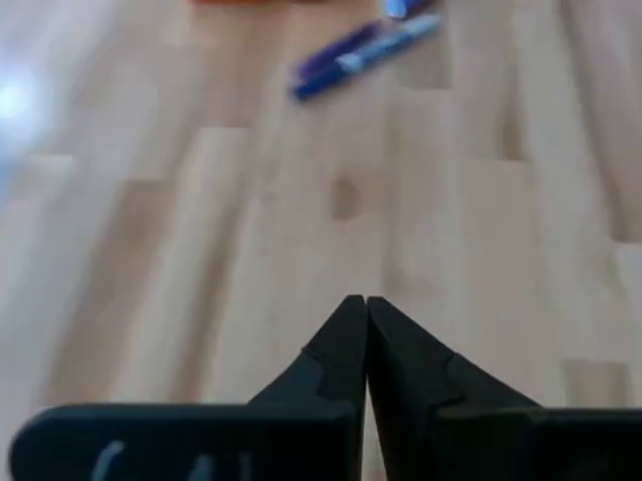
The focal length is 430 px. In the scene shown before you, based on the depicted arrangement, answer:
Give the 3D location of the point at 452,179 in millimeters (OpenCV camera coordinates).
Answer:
(84, -39, 273)

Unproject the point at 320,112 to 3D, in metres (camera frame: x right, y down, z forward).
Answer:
(0.000, -0.091, 0.310)

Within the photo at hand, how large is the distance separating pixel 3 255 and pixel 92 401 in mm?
119

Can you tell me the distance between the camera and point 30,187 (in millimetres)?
298

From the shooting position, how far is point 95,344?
240 millimetres

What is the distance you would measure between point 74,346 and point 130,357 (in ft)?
0.111

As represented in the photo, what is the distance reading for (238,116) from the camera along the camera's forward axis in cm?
31.5

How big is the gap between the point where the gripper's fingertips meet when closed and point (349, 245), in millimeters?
149

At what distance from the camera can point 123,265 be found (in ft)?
0.860

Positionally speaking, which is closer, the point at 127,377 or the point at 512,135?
the point at 127,377

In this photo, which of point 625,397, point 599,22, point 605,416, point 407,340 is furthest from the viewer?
point 599,22

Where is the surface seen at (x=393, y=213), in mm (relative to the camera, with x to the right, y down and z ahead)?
(45, -17, 265)

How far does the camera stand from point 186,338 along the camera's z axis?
9.33 inches

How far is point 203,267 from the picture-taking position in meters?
0.257

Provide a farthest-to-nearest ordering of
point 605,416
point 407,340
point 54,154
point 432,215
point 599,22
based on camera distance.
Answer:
point 599,22 → point 54,154 → point 432,215 → point 407,340 → point 605,416

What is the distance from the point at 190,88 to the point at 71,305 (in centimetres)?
17.9

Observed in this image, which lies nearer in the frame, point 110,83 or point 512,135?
point 512,135

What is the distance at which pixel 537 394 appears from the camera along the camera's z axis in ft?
0.683

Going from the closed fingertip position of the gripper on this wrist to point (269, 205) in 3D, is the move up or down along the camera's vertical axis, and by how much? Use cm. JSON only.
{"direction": "up", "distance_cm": 4.3}

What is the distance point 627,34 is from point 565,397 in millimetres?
291

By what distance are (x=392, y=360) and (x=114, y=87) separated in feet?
1.132

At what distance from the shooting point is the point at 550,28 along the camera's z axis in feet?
1.104

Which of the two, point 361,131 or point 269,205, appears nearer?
point 269,205

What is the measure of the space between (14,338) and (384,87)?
0.285m

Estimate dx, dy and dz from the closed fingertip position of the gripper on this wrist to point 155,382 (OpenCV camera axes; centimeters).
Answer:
(-9.9, 5.4, 11.7)

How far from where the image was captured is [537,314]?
22.7cm

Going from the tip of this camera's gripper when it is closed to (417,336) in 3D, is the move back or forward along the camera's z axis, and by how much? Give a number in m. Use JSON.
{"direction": "back", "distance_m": 0.027}
